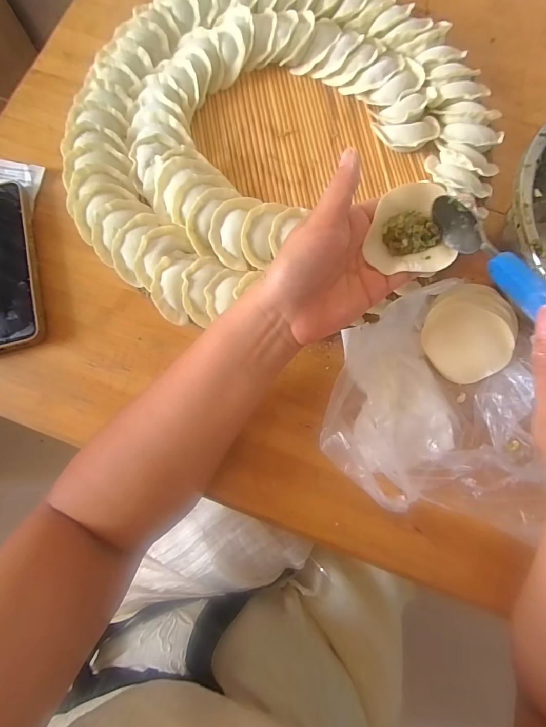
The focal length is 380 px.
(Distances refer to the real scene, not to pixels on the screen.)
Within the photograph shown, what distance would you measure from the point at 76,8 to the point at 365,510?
24.15 inches

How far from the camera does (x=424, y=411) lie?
310mm

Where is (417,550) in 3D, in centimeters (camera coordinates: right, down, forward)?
(11.6, 15.0, 30.0)

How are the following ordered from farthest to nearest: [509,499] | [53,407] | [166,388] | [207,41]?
[207,41] > [53,407] > [509,499] > [166,388]

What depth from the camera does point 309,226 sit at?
0.226 metres

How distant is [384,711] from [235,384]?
1.406ft

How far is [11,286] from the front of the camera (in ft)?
1.082

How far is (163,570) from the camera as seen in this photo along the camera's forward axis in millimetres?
397

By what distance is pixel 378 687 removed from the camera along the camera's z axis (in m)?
0.416

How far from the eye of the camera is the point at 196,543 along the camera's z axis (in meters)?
0.381

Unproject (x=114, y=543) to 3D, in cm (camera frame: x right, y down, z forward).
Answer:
(-11.1, 12.6, 26.4)

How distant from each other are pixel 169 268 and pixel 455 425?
0.272m

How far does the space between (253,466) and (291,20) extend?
437 mm

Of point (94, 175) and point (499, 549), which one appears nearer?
point (499, 549)

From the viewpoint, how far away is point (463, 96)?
350 millimetres

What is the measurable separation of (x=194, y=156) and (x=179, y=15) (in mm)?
177

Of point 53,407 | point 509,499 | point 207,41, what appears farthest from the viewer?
point 207,41

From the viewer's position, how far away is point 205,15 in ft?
1.289

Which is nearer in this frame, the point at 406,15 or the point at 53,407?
the point at 53,407

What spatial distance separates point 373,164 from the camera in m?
0.366

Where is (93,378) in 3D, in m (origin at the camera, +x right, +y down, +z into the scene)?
(-0.159, 0.013, 0.333)

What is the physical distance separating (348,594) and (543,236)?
0.429 metres

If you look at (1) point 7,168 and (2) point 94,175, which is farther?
(1) point 7,168
